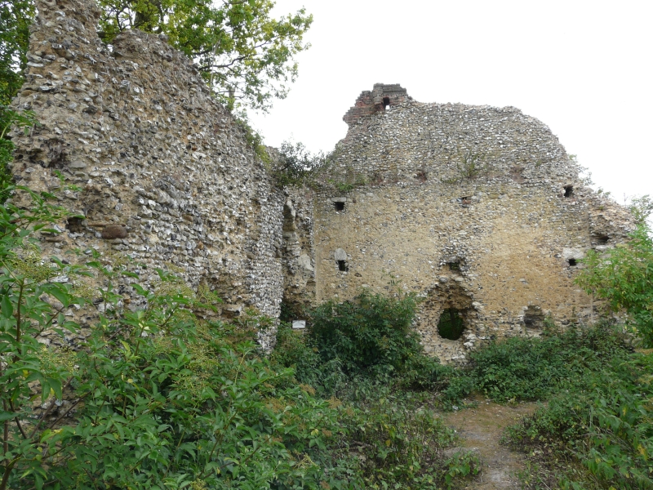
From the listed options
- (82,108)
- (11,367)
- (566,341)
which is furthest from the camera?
(566,341)

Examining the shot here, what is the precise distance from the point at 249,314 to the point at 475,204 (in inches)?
250

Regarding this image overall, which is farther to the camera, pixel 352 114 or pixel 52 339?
pixel 352 114

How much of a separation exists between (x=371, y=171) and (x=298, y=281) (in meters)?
3.49

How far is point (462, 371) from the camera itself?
8539 mm

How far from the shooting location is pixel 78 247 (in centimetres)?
331

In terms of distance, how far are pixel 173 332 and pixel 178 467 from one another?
2.89 ft

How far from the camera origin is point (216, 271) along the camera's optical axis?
211 inches

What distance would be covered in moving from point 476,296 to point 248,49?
8151 millimetres

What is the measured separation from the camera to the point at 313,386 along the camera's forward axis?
6227mm

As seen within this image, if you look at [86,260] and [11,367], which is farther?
[86,260]

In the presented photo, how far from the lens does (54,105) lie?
3.33 m

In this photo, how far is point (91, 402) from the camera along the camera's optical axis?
2.26m

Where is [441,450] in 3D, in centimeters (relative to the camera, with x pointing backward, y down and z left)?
(-509, 254, -143)

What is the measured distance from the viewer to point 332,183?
10172mm

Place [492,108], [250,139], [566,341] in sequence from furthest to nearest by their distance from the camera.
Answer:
[492,108]
[566,341]
[250,139]

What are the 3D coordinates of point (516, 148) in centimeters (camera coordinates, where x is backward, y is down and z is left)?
(-988, -232, -456)

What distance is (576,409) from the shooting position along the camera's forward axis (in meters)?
5.31

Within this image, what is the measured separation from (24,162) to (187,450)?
2.48 metres

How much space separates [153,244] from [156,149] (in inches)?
41.6

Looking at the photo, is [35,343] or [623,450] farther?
[623,450]

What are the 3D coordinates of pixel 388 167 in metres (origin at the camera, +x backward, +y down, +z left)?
(-10.14, -1.90, -1.52)

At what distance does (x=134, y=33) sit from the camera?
440 centimetres
